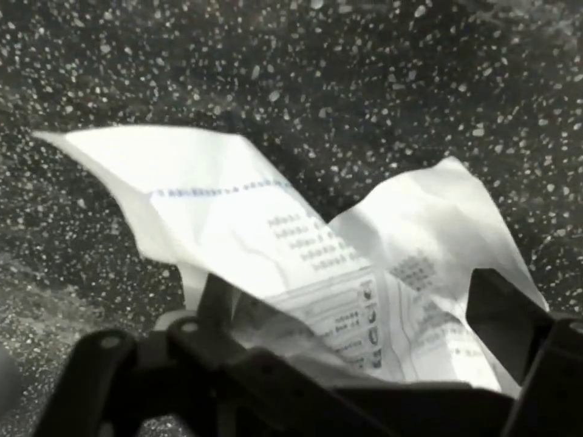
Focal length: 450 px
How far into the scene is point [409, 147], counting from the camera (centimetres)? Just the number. 16
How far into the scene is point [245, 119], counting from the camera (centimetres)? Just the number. 16
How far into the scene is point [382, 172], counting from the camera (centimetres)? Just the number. 16
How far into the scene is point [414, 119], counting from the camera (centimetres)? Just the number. 15
